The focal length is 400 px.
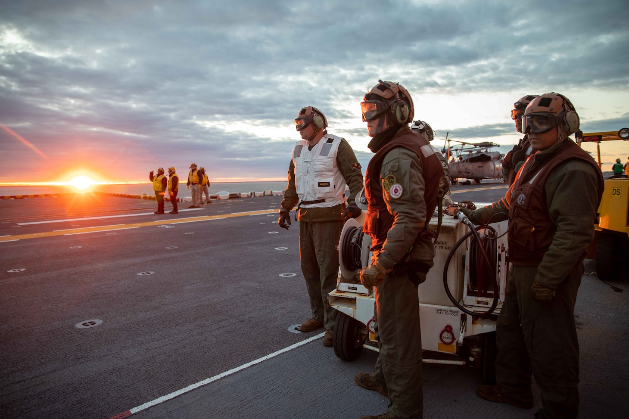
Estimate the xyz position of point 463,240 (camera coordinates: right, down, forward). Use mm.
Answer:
(1061, 218, 2816)

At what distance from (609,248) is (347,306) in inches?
187

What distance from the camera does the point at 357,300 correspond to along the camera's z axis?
327 cm

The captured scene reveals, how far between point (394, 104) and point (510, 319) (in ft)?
5.64

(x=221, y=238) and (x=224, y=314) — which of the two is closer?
(x=224, y=314)

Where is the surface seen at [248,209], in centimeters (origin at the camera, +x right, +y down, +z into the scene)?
(-304, 0, 1831)

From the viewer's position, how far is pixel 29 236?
10398 millimetres

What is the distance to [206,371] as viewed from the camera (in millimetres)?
3352

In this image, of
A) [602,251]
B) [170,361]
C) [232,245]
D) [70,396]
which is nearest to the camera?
[70,396]

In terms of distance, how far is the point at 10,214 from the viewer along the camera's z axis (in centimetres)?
1770

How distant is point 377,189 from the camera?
8.34ft

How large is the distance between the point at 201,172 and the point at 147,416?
59.3 feet

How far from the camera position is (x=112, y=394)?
3035 mm

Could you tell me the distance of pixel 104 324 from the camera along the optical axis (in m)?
4.46

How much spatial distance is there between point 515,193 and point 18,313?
5.61 m

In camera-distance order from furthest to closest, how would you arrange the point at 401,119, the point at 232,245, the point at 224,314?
the point at 232,245
the point at 224,314
the point at 401,119

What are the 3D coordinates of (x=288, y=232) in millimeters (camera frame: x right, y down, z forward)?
(-742, 640, 11070)

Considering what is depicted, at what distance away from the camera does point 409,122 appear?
2.64 metres

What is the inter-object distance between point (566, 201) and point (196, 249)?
24.8 ft

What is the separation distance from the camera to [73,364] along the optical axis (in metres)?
3.52

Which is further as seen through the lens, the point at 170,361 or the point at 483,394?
the point at 170,361

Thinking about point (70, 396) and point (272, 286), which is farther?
point (272, 286)

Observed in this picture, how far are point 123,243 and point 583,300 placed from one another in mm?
9116
